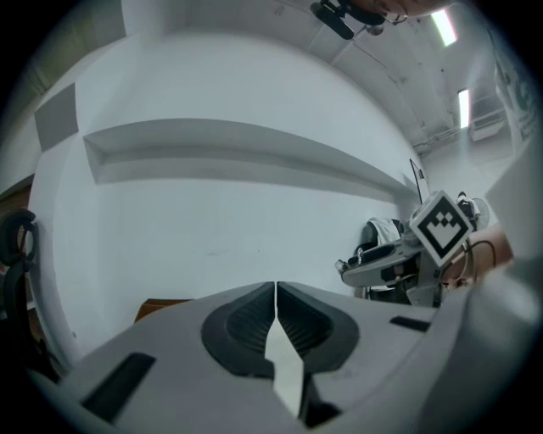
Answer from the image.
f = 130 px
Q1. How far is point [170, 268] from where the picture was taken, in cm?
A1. 36.9

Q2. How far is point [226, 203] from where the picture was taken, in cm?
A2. 47.9

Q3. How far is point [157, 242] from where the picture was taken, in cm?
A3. 36.6

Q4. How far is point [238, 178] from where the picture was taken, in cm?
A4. 51.0

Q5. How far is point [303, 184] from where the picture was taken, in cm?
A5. 62.5

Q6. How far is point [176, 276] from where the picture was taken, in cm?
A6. 37.3

